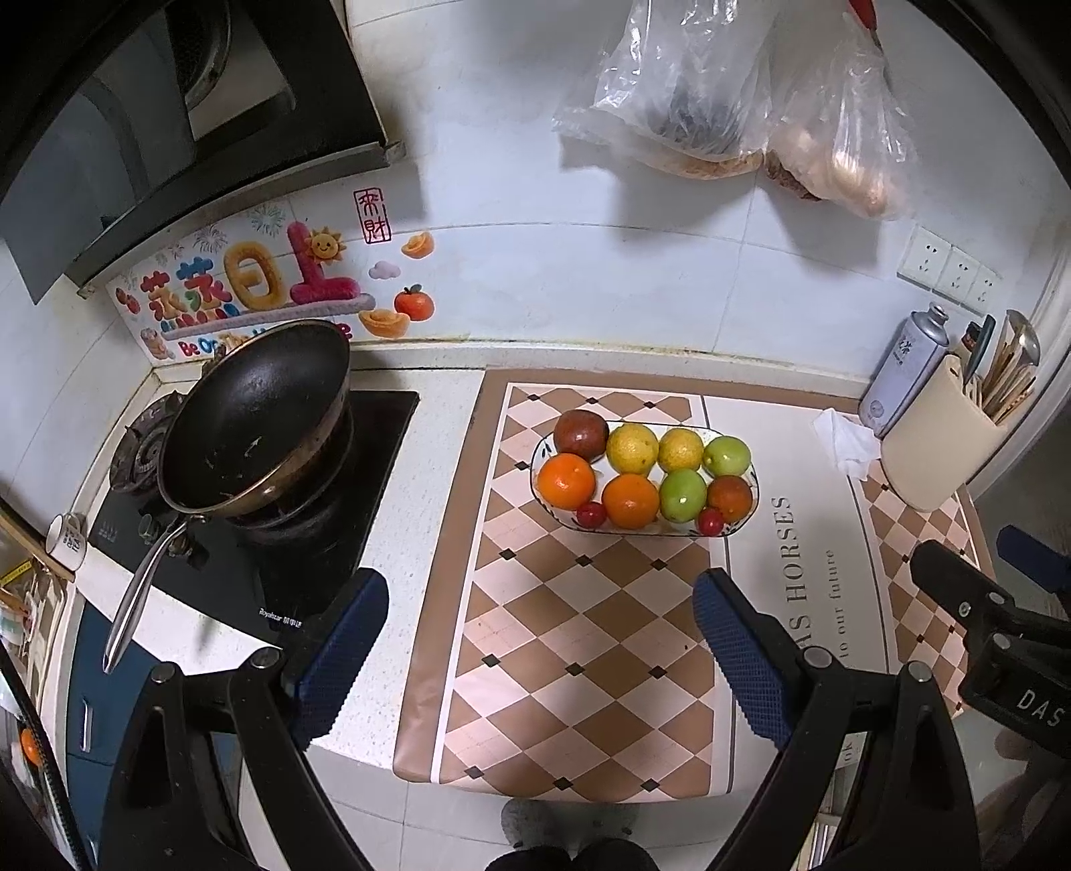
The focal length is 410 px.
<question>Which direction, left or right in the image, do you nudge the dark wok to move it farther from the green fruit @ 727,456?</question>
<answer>left</answer>
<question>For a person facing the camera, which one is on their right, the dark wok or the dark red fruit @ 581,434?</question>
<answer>the dark wok</answer>
